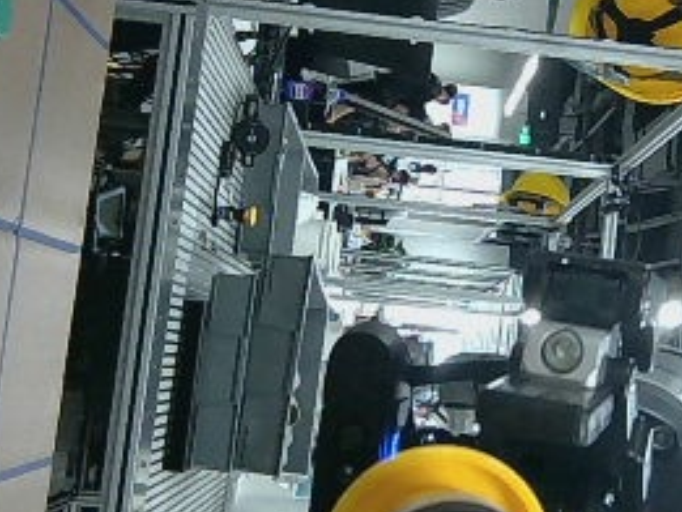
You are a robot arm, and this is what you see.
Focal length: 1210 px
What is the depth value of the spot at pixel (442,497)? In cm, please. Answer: about 19.1 centimetres
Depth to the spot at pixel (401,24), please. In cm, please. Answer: about 183.7 centimetres
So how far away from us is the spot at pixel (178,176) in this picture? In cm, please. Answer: about 185.0 centimetres
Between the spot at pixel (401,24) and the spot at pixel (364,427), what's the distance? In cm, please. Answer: about 153.2 centimetres
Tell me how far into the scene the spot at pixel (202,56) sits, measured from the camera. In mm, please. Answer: about 1846 millimetres
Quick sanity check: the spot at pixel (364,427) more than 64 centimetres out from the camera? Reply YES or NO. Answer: NO
